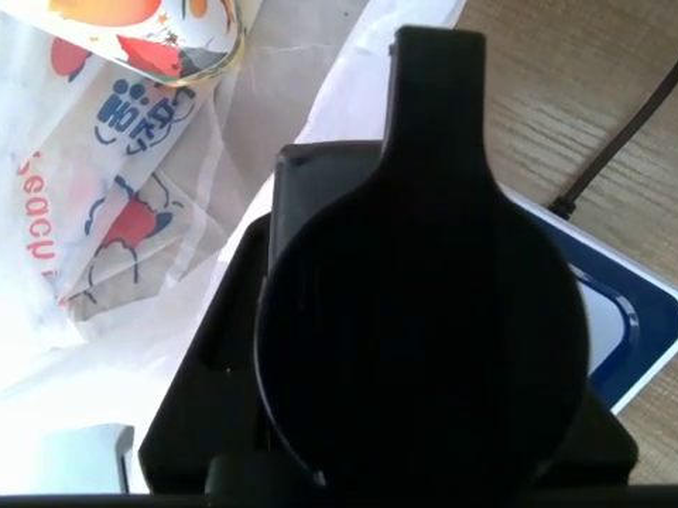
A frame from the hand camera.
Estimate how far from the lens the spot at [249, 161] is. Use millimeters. 245 millimeters
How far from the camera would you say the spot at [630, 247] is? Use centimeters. 20.2 centimeters
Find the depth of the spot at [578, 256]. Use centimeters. 14.9 centimeters
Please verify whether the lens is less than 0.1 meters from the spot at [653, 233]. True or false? False
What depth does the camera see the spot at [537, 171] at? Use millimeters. 211 millimeters
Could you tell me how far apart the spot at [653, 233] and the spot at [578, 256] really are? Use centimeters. 7.5 centimeters
